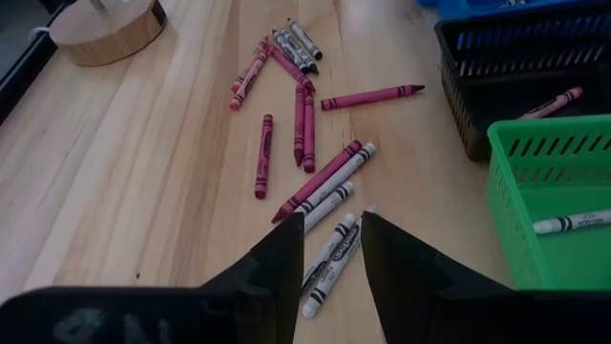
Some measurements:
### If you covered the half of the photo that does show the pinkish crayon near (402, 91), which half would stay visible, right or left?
left

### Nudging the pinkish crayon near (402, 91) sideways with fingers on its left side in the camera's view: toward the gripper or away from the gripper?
away from the gripper

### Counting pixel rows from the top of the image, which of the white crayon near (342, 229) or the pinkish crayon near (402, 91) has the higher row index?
the white crayon

